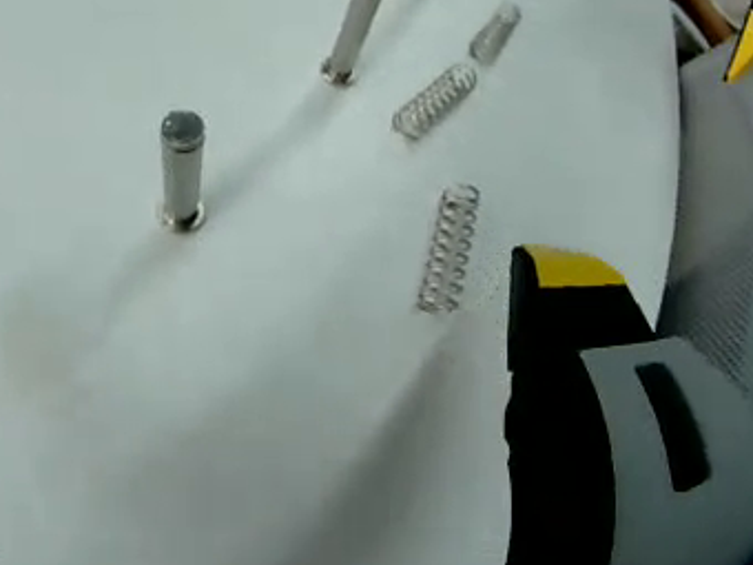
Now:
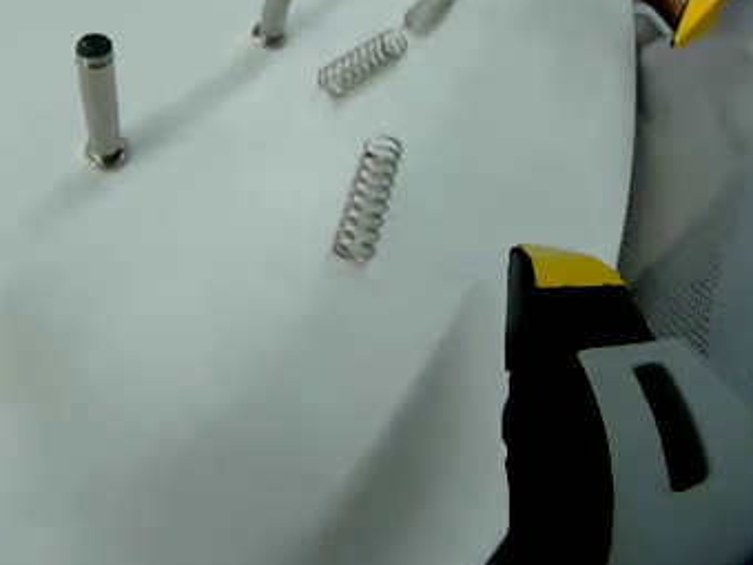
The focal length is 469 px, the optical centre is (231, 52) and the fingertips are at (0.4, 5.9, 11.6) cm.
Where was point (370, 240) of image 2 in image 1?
[453, 294]
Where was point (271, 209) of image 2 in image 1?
[355, 266]
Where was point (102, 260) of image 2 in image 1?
[188, 329]
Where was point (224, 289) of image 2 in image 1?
[314, 352]
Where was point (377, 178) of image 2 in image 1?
[458, 230]
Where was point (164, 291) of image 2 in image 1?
[256, 358]
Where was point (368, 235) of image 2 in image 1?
[451, 289]
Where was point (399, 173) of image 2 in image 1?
[477, 221]
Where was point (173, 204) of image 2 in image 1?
[258, 267]
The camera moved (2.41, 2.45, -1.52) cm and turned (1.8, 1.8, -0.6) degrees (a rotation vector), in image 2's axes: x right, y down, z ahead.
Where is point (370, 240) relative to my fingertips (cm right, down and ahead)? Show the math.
In image 1: (453, 294)
Lens distortion: too large to triangulate
Depth ≈ 16.2 cm
Right of the camera ≈ 5.3 cm
Down from the camera ≈ 7.1 cm
From the fingertips = (right, down, depth) - fingertips = (5.3, 7.1, 16.2) - (0.4, 5.9, 11.6) = (4.9, 1.2, 4.6) cm
Would closing now pinch that exact spot? no
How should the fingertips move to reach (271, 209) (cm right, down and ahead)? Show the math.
In image 1: (355, 266)
Lens distortion: too large to triangulate
Depth ≈ 16.8 cm
Right of the camera ≈ 1.5 cm
Down from the camera ≈ 5.9 cm
From the fingertips = (right, down, depth) - fingertips = (1.5, 5.9, 16.8) - (0.4, 5.9, 11.6) = (1.1, 0.0, 5.2) cm
Would closing now pinch that exact spot? no
